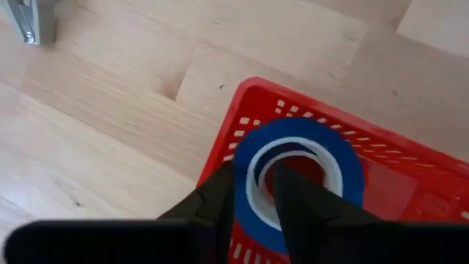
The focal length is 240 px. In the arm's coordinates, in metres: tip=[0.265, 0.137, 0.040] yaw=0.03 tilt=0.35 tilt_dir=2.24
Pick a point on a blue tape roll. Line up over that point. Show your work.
Blue tape roll: pixel (344, 165)
Spot straight below the gripper: (256, 173)
Error right in the picture ≈ 0.039 m
Error up in the picture ≈ 0.004 m
Picture right, in the arm's axes = (cos(yaw), sin(yaw)) = (cos(0.03), sin(0.03)) = (1.000, 0.030)
Picture up, in the arm's axes = (-sin(yaw), cos(yaw)) = (-0.030, 1.000)
Move = error right * picture right + error up * picture up = 0.039 * (1.000, 0.030) + 0.004 * (-0.030, 1.000) = (0.039, 0.005) m
Target = tip + move = (0.265, 0.137) + (0.039, 0.005) = (0.304, 0.142) m
Length of the move = sqrt(0.039^2 + 0.005^2) = 0.039 m
Lined up before the move (within 0.02 m)? 0.039 >= 0.02, so no
